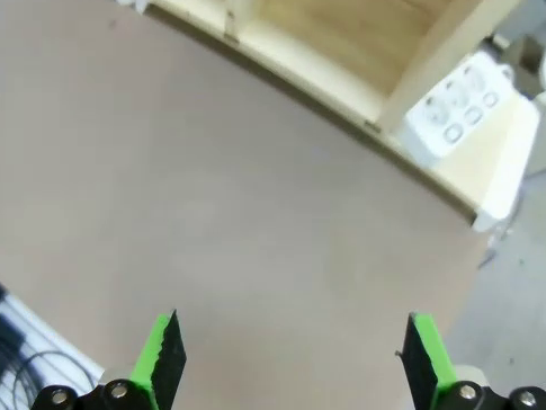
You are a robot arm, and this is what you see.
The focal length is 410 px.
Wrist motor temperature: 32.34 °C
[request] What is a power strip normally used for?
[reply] It is used to plug several electrical devices into one power source.
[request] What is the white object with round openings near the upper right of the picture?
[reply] It is a power strip with several sockets.
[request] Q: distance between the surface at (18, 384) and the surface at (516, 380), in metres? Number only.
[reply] 1.750
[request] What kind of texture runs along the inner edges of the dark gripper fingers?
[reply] Small jagged ridges
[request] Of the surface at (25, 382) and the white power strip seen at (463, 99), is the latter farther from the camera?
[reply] No
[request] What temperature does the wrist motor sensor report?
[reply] The wrist motor sensor reports 32.34 °C.
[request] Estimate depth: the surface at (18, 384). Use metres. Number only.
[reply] 0.514
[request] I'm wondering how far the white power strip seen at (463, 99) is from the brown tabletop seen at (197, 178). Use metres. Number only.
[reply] 0.332
